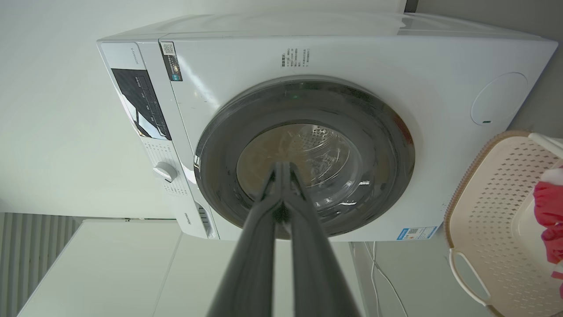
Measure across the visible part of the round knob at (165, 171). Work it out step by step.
Real size ≈ 5.2 cm
Edges: (157, 163), (173, 179)
Apparent size = √((173 - 157)² + (179 - 163)²) = 23 px
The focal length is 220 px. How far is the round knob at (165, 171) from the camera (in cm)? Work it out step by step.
Depth = focal length × real size / apparent size = 220 × 5.2 / 23 = 49.7 cm
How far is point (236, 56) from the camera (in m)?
0.37
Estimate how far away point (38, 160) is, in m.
1.43
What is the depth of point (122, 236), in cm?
160.0
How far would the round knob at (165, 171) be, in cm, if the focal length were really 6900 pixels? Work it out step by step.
Depth = focal length × real size / apparent size = 6900 × 5.2 / 23 = 1560.0 cm
